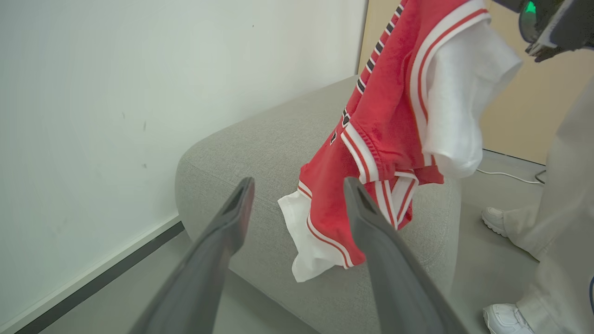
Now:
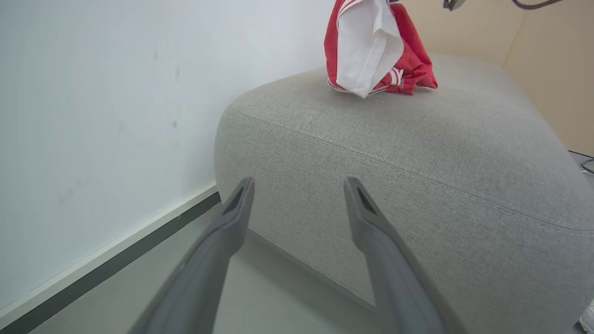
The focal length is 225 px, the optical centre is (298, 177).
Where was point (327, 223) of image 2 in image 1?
[251, 252]
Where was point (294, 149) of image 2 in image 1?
[226, 196]
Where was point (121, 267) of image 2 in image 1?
[103, 284]
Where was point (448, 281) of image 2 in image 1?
[327, 297]
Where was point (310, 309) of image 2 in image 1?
[255, 317]
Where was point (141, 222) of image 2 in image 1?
[119, 247]
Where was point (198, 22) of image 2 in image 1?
[161, 86]
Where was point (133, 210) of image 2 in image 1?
[112, 237]
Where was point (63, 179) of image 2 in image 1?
[54, 219]
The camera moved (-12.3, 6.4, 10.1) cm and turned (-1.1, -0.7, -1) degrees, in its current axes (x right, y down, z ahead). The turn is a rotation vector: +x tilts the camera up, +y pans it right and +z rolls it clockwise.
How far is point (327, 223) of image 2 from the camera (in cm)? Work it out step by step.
In image 1: (251, 252)
Lens distortion: small
With the camera's turn undone = (251, 252) rotated by (1.1, 0.7, 1) degrees = (253, 246)
Parallax in x = 253 − 327 = -74 px
Pixels from centre = 253 − 298 = -45 px
Depth = (focal length × move right − pixels from centre × move ahead) / parallax = (225 × (-12.3) − (-45) × 10.1) / (-74) = (-2767.5 − (-454.5)) / (-74) = -2313 / (-74) = 31.3 cm
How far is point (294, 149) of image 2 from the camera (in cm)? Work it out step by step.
In image 1: (226, 196)
Lens distortion: small
With the camera's turn undone = (226, 196) rotated by (1.1, 0.7, 1) degrees = (229, 190)
Parallax in x = 229 − 294 = -65 px
Pixels from centre = 229 − 298 = -69 px
Depth = (focal length × move right − pixels from centre × move ahead) / parallax = (225 × (-12.3) − (-69) × 10.1) / (-65) = (-2767.5 − (-696.9)) / (-65) = -2070.6 / (-65) = 31.9 cm
